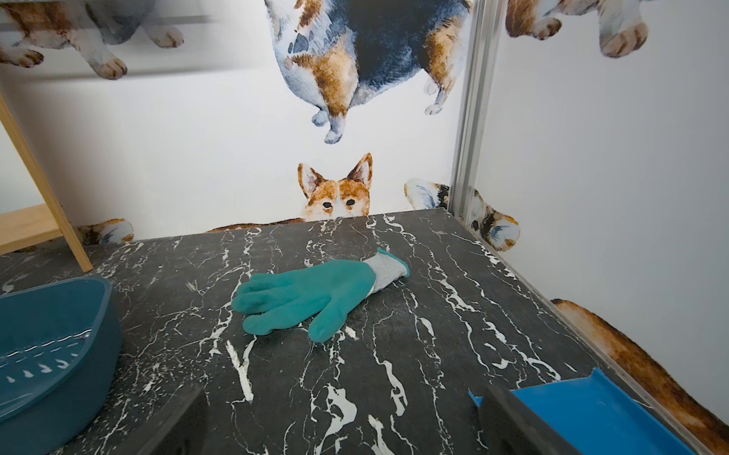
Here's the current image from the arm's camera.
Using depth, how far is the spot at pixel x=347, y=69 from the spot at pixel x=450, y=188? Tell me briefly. Roughly 29.9 cm.
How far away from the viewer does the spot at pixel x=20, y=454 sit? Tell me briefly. It's 19.4 cm away.
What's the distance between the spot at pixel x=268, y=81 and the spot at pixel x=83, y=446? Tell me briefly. I'd say 47.9 cm.
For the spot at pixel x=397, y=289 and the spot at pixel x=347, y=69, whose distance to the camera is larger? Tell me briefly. That's the spot at pixel x=347, y=69.
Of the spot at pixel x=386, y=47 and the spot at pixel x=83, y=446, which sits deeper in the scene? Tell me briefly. The spot at pixel x=386, y=47 is further away.
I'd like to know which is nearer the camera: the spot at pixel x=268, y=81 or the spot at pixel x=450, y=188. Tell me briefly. The closer one is the spot at pixel x=268, y=81.
